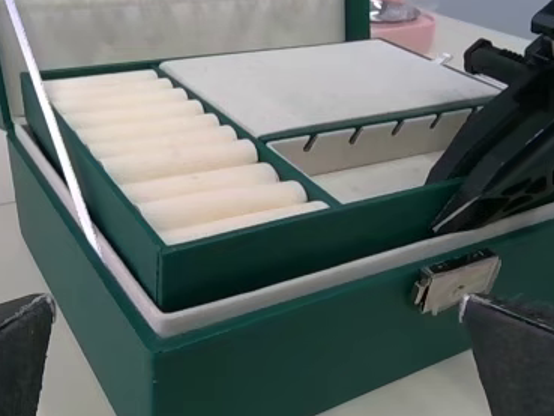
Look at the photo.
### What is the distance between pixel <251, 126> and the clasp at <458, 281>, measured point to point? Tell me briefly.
As the crow flies, pixel <251, 126> to the clasp at <458, 281> is 9.7 centimetres.

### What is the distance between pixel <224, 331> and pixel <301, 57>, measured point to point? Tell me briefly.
As the crow flies, pixel <224, 331> to pixel <301, 57> is 19.8 centimetres.

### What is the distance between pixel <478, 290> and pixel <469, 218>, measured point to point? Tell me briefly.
As the crow flies, pixel <478, 290> to pixel <469, 218> is 2.7 centimetres.

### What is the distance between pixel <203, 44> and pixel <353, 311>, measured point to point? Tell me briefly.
As the crow flies, pixel <203, 44> to pixel <353, 311> is 20.0 centimetres.

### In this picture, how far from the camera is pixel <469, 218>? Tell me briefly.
The range from the camera to pixel <469, 218> is 20.7 centimetres.

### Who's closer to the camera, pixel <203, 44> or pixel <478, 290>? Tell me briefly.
In the depth comparison of pixel <203, 44> and pixel <478, 290>, the closer one is pixel <478, 290>.

